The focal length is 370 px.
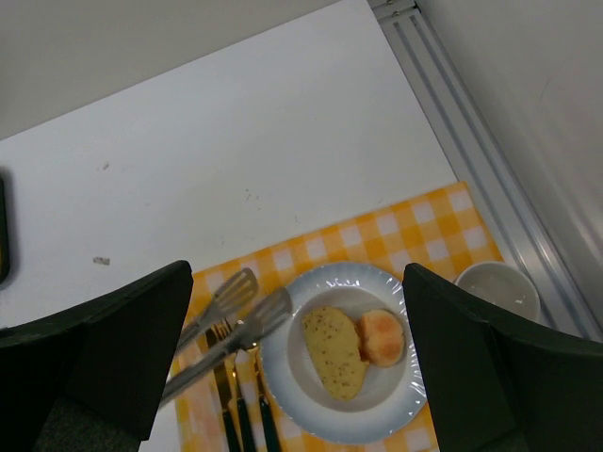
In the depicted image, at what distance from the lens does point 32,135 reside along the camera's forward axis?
68.5 centimetres

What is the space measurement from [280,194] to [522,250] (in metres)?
0.343

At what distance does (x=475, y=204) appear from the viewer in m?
0.485

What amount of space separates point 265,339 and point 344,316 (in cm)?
10.7

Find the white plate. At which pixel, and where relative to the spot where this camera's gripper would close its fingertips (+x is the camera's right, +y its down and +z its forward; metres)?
(275, 362), offset (-0.036, 0.151, 0.303)

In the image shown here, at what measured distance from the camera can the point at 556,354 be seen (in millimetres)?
56

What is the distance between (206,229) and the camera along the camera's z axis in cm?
56.2

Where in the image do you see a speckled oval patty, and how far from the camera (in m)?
(334, 351), 0.430 m

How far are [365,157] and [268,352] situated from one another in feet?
0.998

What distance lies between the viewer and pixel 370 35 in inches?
24.10

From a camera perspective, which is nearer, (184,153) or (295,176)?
(295,176)

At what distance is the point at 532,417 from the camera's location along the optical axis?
0.062m

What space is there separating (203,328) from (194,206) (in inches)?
7.41

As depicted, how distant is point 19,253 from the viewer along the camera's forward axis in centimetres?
61.3

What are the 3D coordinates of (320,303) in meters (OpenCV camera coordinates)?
(0.014, 0.104, 0.477)

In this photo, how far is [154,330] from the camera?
117 millimetres

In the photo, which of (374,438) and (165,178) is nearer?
(374,438)

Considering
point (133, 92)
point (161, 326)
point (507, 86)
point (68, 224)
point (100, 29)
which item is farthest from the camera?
point (133, 92)

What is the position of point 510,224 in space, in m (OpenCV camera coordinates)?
(0.274, 0.002, 0.502)
